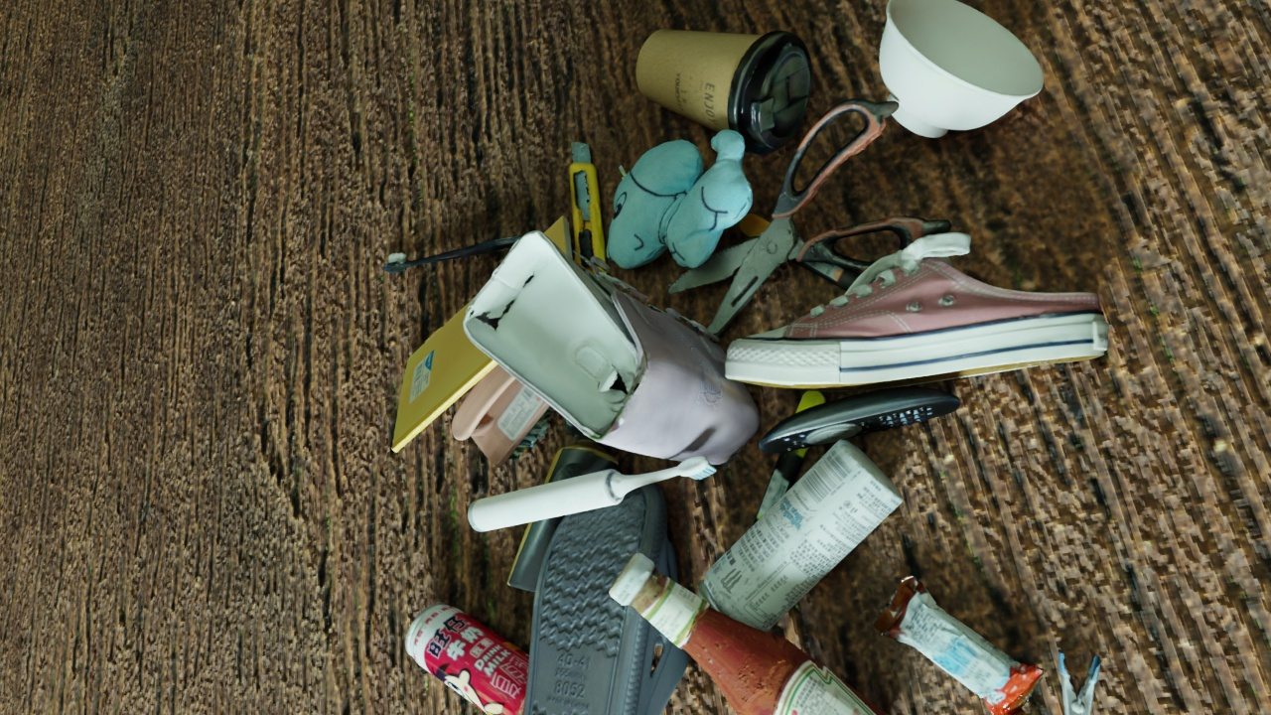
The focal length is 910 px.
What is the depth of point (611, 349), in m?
0.589
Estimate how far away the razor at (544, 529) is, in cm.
72.9
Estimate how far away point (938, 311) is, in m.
0.558
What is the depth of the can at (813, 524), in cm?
62.5
